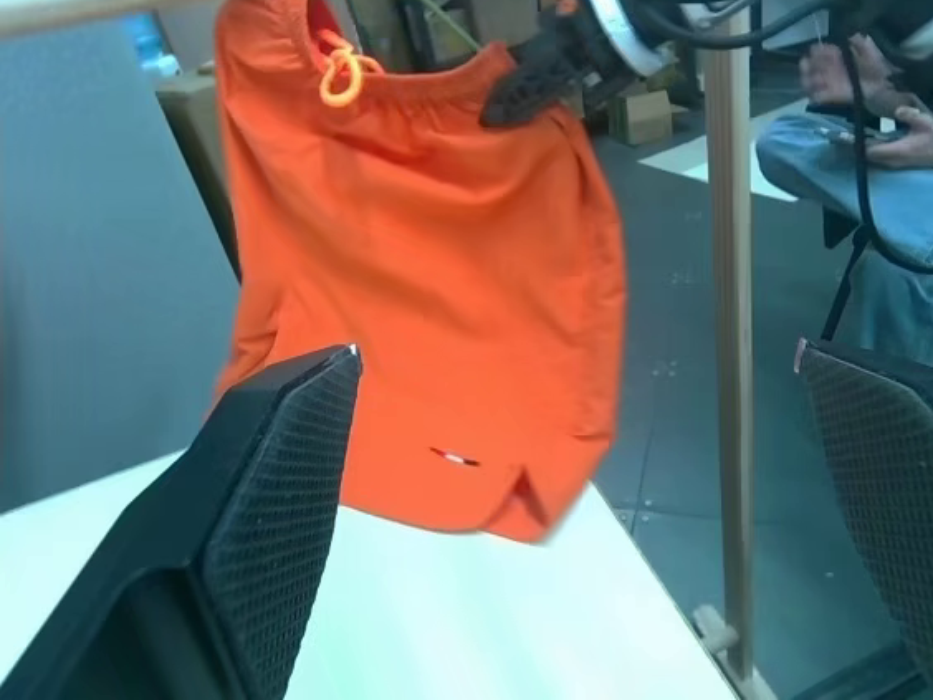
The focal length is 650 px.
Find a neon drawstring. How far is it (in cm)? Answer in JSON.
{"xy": [343, 58], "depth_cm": 36.8}
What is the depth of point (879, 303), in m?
1.096
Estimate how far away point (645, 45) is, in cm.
31.7
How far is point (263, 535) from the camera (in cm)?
6.7
